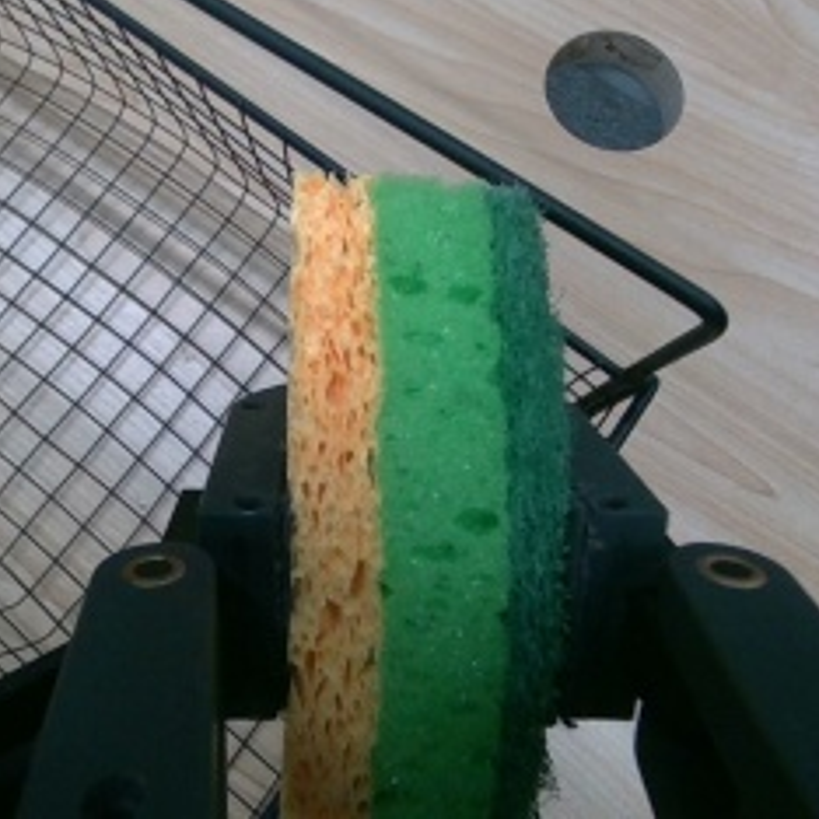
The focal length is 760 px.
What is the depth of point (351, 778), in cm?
7.1
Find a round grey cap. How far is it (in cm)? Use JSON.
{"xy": [614, 89], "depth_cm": 27.3}
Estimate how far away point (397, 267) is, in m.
0.078
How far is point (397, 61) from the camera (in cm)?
27.0
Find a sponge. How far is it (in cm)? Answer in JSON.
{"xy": [425, 313], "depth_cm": 7.7}
